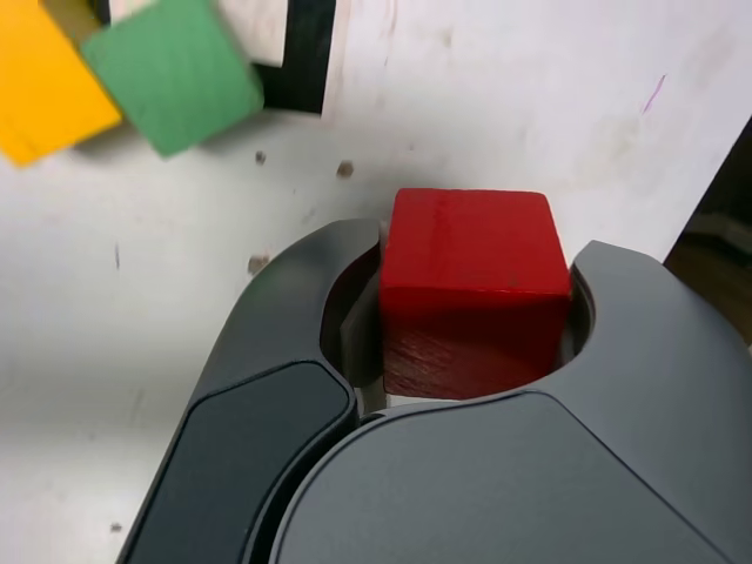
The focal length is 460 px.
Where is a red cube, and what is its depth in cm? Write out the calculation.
Position in the image: (469, 288)
Edge pixels: (378, 291), (569, 297)
Apparent span = sqrt((569 - 378)**2 + (297 - 291)**2) = 191 px
Actual span ~ 3.8 cm
Distance from the camera = focal length * actual span / apparent span = 460 * 3.8 / 191 = 9.2 cm
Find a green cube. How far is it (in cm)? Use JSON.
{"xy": [175, 74], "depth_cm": 14.5}
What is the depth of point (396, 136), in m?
0.209
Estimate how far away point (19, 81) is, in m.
0.136
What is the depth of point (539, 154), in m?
0.229
